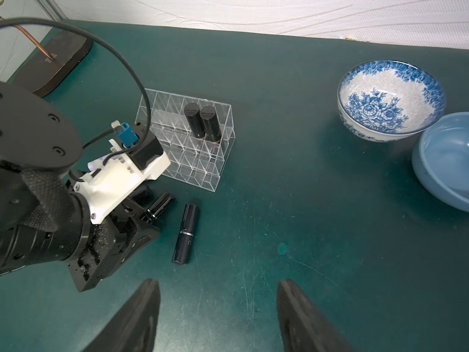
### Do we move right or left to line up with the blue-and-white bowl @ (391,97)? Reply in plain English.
It's right for the blue-and-white bowl @ (391,97).

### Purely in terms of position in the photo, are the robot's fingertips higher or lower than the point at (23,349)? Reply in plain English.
In the photo, the robot's fingertips appear higher than the point at (23,349).

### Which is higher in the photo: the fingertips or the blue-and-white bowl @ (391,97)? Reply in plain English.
In the photo, the blue-and-white bowl @ (391,97) appears higher than the fingertips.

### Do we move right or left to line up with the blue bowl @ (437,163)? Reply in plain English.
It's right for the blue bowl @ (437,163).

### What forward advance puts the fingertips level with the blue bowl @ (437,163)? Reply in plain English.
I'd say 185 mm.

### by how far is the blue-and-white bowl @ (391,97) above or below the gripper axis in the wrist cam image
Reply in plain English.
Should be 52 mm up.

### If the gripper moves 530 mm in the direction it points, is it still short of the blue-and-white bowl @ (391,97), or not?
No.

